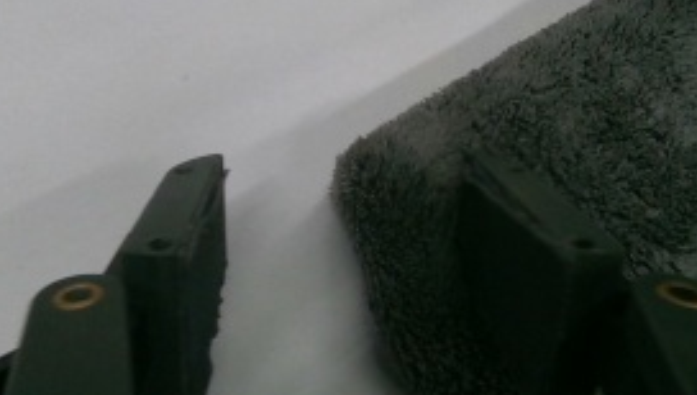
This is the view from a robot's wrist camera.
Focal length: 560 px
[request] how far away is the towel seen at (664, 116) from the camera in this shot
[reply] 109 mm
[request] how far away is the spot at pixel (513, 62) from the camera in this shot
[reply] 108 mm
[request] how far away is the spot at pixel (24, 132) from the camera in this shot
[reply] 113 mm
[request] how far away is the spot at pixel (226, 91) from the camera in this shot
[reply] 129 mm
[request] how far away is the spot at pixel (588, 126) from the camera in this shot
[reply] 106 mm
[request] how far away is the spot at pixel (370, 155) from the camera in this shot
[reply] 98 mm
